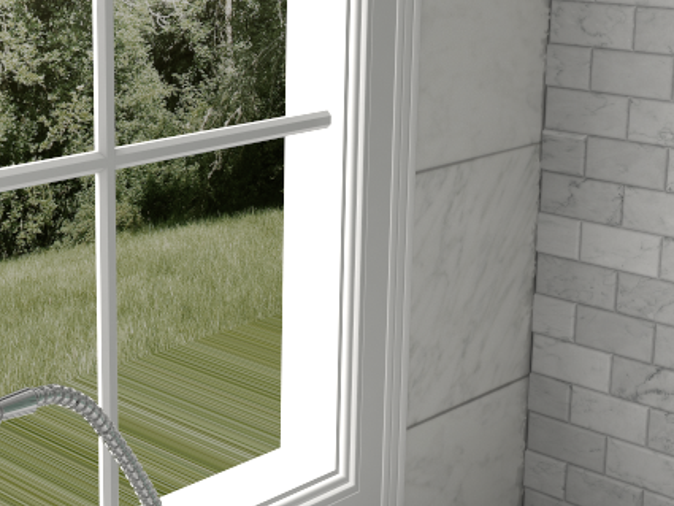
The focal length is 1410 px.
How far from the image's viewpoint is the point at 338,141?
1.89m

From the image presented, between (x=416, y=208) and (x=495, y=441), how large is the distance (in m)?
0.48

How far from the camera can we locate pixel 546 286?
7.53ft

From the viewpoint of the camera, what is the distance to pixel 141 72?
838 centimetres

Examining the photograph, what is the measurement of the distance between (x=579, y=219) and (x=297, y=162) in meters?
0.52

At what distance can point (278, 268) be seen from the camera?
31.9 ft

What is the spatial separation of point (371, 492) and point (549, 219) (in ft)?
1.72

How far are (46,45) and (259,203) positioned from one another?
216cm

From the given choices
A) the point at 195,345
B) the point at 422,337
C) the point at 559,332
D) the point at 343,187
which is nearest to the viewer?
the point at 343,187

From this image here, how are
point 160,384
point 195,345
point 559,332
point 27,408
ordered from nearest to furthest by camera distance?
point 27,408 → point 559,332 → point 160,384 → point 195,345

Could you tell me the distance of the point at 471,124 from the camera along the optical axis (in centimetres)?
209

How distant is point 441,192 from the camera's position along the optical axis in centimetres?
207

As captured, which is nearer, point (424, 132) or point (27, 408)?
point (27, 408)

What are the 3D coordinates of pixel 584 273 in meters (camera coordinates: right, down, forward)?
(0.38, 0.03, 2.25)

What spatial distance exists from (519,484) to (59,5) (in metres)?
5.99

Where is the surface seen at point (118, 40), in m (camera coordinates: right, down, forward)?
(-1.29, -1.26, 8.19)

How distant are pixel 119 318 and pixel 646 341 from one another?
670 cm

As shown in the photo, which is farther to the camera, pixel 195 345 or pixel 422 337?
pixel 195 345

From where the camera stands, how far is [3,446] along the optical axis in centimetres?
745

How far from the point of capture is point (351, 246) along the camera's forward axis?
1.93 m

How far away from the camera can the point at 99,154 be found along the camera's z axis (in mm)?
1593

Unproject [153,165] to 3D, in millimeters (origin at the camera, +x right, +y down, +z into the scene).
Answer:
(-1133, -537, 8604)

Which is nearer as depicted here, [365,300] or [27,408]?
[27,408]
